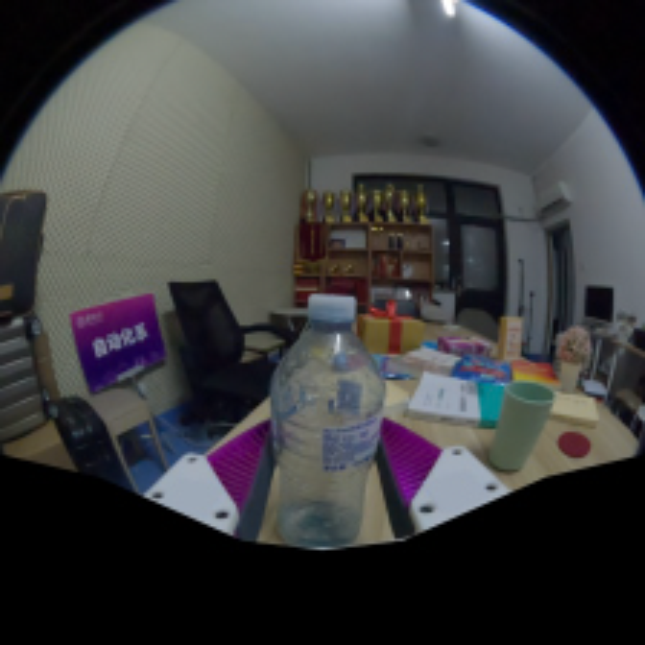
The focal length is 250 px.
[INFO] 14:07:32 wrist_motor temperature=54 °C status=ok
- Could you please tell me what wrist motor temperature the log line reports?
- The log line reports a wrist motor temperature of 54 °C.
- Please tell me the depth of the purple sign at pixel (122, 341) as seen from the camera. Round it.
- The depth is 1.0 m.
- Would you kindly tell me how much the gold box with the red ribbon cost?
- I can't tell from the photo
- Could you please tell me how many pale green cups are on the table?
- One cup
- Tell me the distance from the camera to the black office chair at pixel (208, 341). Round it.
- 1.3 m or so.
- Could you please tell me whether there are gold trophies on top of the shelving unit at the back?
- Yes, a row of gold trophies stands on top of the shelving unit.
